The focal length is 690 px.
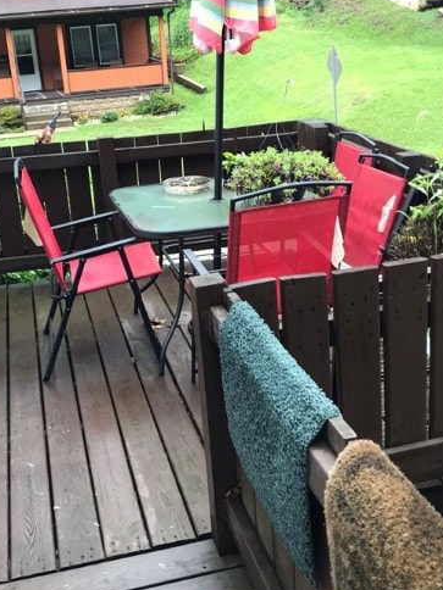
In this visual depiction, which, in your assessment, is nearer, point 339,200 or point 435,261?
point 435,261

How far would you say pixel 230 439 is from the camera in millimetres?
2218

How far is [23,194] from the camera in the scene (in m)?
3.48

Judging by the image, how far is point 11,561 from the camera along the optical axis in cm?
229

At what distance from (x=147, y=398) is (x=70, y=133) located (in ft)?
54.3

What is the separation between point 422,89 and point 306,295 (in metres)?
18.0

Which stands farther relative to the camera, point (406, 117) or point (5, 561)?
point (406, 117)

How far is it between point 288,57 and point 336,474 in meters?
22.3

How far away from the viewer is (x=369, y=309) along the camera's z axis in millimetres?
2117

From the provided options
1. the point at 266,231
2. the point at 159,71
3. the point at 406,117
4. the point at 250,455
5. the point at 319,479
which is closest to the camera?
the point at 319,479

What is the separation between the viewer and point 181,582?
2193 millimetres

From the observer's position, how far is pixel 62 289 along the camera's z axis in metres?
3.46

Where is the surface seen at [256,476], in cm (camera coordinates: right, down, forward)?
(9, 46, 178)

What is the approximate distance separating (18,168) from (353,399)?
2.38m

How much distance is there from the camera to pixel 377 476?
3.91 ft

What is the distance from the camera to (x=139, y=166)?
4.84 meters

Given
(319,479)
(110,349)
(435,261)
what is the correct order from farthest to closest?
1. (110,349)
2. (435,261)
3. (319,479)

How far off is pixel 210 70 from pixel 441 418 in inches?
942

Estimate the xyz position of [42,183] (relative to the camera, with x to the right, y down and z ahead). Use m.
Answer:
(-1.24, -0.77, 4.69)

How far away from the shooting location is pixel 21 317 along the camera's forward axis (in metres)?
4.27

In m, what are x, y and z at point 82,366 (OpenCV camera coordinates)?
(-0.73, 0.38, 3.62)

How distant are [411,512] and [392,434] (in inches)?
50.9
